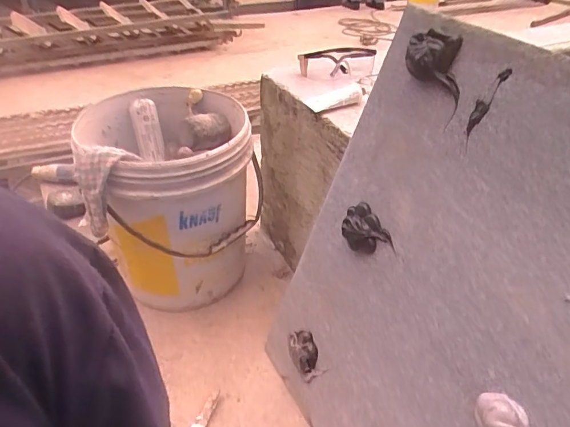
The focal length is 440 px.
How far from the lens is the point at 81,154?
0.65 m

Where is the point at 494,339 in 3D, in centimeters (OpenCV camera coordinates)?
(20.9, 12.6, 43.6)

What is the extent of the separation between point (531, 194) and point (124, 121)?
2.403ft

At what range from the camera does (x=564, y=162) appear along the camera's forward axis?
0.38 metres

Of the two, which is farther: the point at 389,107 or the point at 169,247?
the point at 169,247

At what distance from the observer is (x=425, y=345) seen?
49.9cm

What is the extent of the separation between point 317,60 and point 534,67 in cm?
48.3

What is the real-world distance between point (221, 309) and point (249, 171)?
40.5 cm

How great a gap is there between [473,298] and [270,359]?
43.2 centimetres

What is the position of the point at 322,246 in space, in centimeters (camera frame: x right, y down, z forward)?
(5.6, 5.0, 65.5)

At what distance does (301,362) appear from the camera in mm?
673

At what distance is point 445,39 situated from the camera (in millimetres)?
463

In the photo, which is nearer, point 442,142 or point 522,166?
point 522,166

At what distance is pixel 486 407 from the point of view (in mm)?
418

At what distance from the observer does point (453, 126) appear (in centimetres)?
46.7

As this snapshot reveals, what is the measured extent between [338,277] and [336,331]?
7.8cm

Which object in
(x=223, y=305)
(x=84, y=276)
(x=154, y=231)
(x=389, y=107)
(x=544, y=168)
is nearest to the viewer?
(x=84, y=276)

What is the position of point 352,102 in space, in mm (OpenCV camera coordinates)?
(109, -180, 710)

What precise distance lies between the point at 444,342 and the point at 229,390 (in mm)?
412

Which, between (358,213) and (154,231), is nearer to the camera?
(358,213)

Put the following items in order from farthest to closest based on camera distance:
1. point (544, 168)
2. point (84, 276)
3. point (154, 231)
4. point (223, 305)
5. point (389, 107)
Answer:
1. point (223, 305)
2. point (154, 231)
3. point (389, 107)
4. point (544, 168)
5. point (84, 276)

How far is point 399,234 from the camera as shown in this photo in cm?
53.3

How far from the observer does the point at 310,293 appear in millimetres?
691
